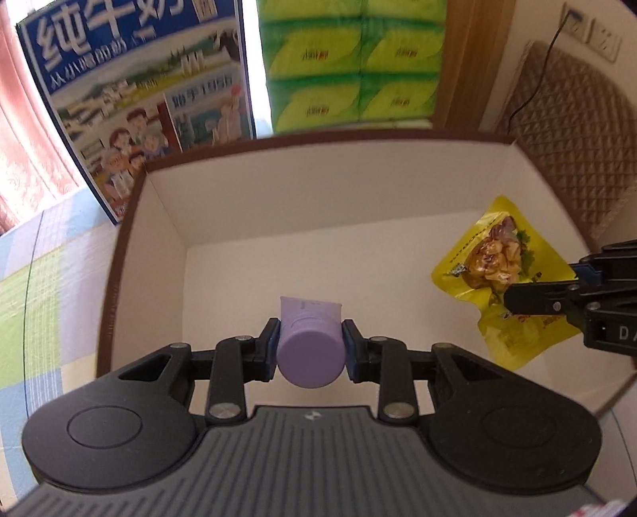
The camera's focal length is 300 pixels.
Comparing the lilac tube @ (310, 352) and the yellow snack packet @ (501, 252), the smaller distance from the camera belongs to the lilac tube.
